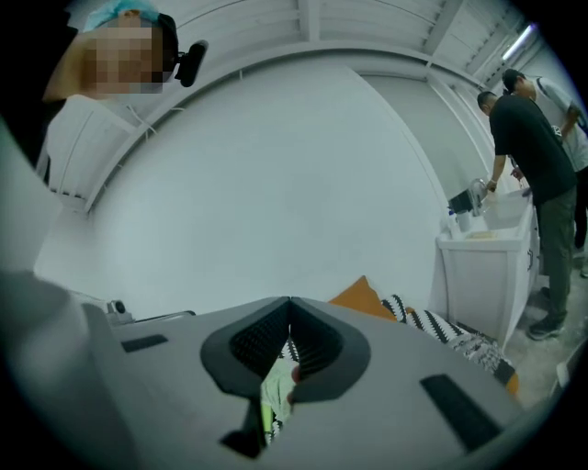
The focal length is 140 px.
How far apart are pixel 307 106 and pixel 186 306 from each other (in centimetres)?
151.5

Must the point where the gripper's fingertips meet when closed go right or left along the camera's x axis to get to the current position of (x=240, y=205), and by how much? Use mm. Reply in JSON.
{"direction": "left", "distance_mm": 278}

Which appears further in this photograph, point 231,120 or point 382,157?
point 231,120

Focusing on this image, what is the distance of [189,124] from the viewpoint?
83.3cm

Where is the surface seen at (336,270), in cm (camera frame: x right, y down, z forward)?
(20.6, 19.2, 64.6)

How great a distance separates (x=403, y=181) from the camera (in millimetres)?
655

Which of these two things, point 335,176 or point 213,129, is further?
point 213,129

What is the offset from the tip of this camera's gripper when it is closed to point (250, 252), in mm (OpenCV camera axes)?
(-212, 60, 579)

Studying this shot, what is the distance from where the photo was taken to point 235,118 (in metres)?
0.79

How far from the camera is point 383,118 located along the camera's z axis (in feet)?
2.30

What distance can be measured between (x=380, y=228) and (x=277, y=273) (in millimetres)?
569

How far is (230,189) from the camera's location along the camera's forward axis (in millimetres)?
727

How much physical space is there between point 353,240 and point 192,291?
37.45 inches

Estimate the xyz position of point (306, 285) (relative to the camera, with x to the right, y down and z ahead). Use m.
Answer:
(0.061, 0.269, 0.651)

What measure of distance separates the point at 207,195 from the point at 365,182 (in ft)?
2.92

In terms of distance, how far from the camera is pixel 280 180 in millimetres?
709

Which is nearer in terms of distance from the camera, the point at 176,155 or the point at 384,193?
the point at 384,193

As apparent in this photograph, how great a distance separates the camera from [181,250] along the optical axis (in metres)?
0.72

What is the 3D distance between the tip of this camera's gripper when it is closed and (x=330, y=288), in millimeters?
609

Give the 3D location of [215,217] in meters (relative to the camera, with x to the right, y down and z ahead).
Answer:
(-0.436, -0.075, 0.719)

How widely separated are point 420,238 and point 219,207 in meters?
1.13

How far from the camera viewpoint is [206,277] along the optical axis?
2.272 feet

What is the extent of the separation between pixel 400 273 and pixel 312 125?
3.199ft

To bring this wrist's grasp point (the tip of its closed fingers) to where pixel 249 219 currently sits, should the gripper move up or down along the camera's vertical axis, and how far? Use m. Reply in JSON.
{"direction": "up", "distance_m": 0.108}

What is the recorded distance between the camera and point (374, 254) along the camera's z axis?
25.08 inches
